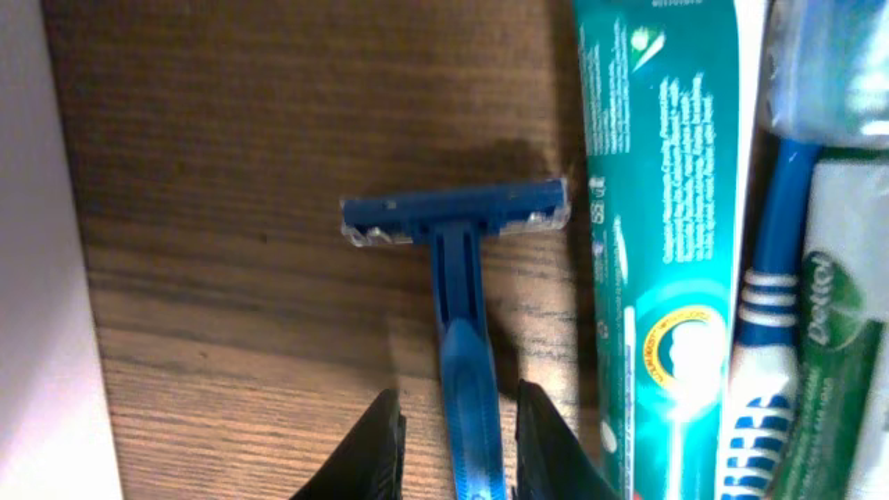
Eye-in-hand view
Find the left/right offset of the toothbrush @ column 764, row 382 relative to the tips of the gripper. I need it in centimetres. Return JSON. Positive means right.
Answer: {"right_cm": 5.9}
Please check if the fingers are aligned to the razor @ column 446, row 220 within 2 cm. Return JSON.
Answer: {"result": false}
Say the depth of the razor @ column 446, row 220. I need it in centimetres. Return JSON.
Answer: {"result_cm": 8.5}
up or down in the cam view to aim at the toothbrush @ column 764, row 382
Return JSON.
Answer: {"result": "up"}
